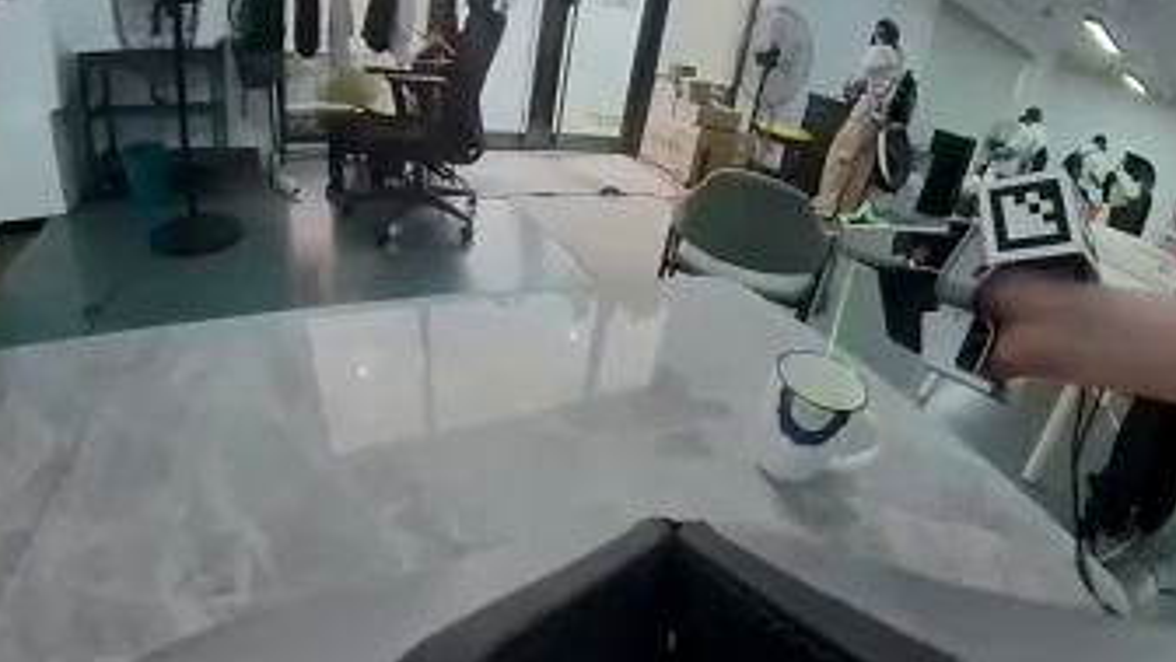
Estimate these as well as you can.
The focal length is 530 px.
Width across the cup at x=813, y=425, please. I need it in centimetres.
about 8.9 centimetres
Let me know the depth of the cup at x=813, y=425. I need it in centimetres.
about 38.0 centimetres
